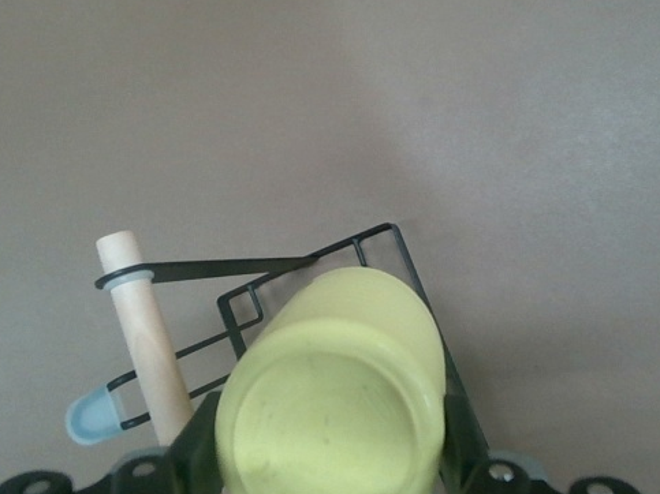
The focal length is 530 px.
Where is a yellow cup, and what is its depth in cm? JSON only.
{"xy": [328, 422], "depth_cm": 12.4}
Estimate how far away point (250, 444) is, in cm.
12.4
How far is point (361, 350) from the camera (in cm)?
12.4
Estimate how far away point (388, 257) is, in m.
0.33
